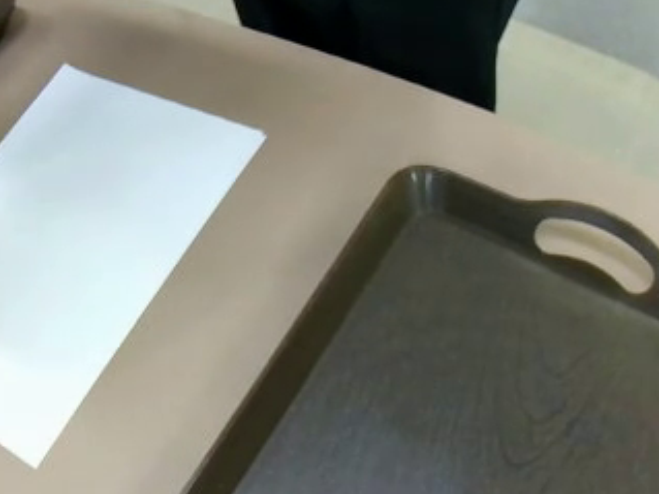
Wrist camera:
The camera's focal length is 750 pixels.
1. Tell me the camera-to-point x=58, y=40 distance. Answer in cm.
65.4
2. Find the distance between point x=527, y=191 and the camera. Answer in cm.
51.8
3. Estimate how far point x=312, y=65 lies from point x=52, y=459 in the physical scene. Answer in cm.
36.4
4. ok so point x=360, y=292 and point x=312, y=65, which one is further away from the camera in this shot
point x=312, y=65
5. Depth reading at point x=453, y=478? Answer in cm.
41.5
